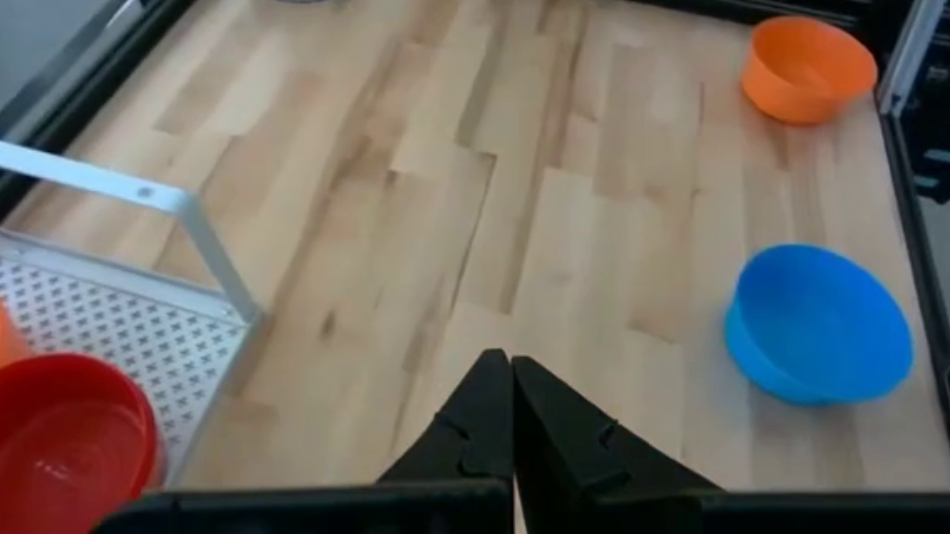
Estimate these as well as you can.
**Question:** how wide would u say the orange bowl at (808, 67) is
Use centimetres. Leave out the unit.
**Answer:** 11.8

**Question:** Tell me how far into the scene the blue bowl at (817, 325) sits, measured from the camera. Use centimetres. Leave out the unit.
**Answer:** 41.0

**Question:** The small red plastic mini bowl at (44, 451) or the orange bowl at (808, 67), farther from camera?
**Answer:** orange bowl

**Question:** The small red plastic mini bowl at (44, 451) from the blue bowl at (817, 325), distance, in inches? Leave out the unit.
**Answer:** 21.1

